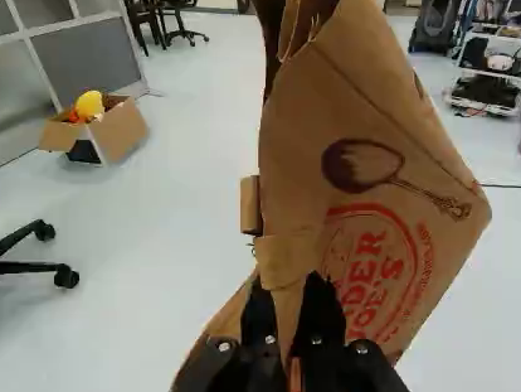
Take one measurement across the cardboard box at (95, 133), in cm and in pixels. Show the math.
Physical size ≈ 58.8 cm
Edge pixels: (54, 150), (141, 116)
Size in the image = √((141 - 54)² + (150 - 116)²) = 93 px
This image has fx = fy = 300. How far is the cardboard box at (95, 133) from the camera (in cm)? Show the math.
Distance = focal length × physical size / size in the image = 300 × 58.8 / 93 = 189.7 cm
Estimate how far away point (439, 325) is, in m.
1.10
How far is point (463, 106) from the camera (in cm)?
266.6
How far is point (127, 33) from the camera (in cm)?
239.8
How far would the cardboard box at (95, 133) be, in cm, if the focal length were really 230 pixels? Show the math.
Distance = focal length × physical size / size in the image = 230 × 58.8 / 93 = 145.4 cm
